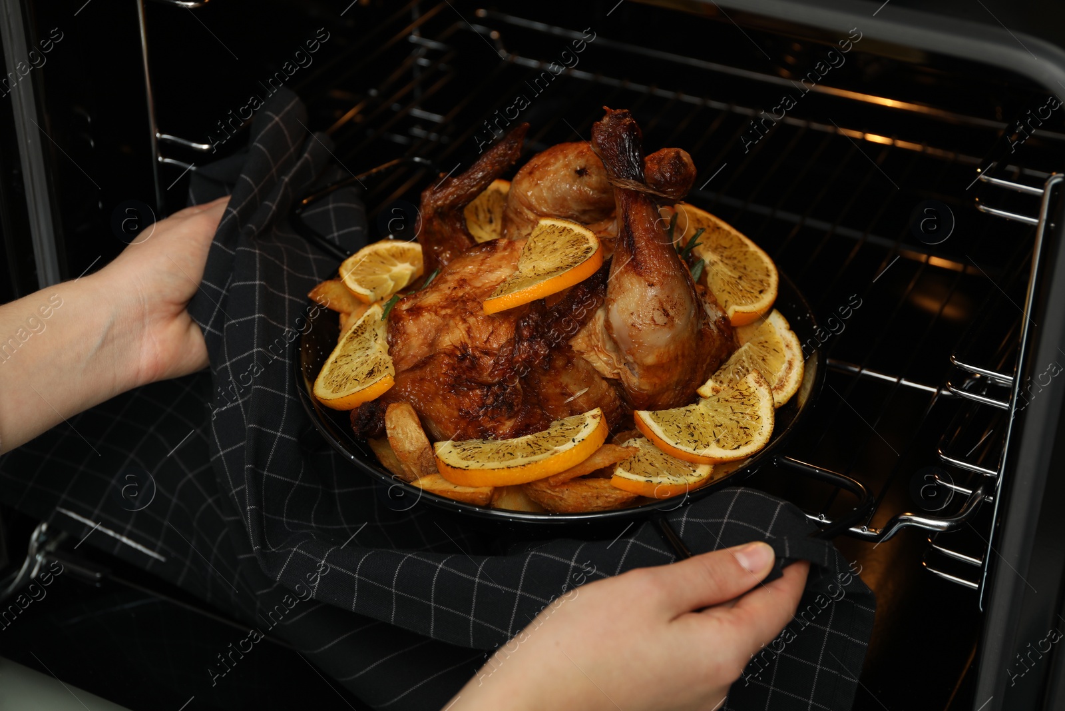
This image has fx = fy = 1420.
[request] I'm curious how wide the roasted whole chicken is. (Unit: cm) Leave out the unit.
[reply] 20.1
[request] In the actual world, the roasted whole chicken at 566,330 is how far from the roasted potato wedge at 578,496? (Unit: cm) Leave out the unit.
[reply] 8.9
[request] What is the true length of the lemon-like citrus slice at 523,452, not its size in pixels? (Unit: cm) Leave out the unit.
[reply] 7.6
